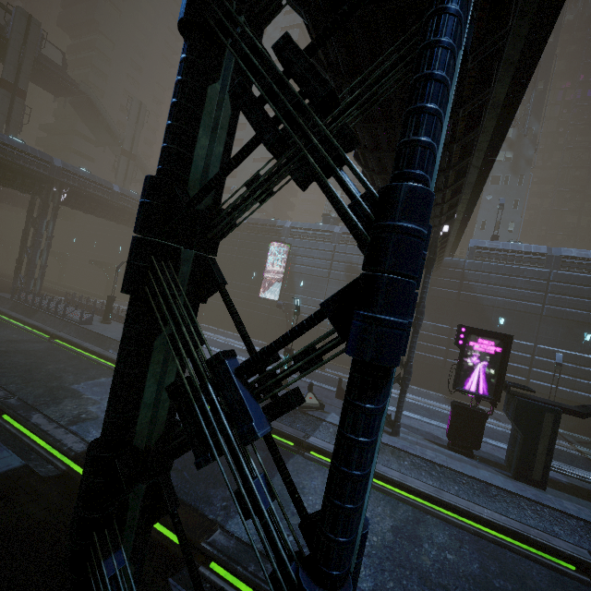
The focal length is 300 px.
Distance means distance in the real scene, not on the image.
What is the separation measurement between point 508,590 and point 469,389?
24.6 ft

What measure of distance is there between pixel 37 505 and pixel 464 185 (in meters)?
16.2

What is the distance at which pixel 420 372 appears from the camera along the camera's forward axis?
26672 millimetres

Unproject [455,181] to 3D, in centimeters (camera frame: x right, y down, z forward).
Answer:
(525, -374, 968)

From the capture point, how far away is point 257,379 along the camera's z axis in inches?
134

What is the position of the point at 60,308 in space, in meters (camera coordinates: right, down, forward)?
(-20.19, 1.15, 25.39)

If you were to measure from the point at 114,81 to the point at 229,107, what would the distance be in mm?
71582

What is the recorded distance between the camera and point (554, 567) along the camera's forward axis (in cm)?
938

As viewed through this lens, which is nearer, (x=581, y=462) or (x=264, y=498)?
(x=264, y=498)

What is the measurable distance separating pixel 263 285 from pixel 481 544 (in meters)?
27.7

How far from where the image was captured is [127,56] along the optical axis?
56469 mm

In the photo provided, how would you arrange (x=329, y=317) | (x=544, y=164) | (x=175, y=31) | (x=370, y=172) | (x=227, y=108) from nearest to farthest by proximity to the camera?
(x=329, y=317) < (x=227, y=108) < (x=370, y=172) < (x=544, y=164) < (x=175, y=31)

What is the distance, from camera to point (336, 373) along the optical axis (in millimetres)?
25406

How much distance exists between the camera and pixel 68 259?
49.3 metres

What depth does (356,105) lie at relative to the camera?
319 cm

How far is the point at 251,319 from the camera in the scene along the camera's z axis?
34.2 metres

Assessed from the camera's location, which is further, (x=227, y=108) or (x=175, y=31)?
(x=175, y=31)

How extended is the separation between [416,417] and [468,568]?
9.57 m

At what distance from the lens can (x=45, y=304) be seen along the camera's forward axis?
26.1 meters

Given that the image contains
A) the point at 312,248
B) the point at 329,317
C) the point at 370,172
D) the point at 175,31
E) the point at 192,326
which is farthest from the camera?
the point at 175,31

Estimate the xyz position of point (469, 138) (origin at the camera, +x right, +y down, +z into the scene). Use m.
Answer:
(4.33, -3.91, 7.34)

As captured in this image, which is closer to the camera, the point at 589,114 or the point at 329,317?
the point at 329,317

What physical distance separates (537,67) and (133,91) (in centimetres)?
6668
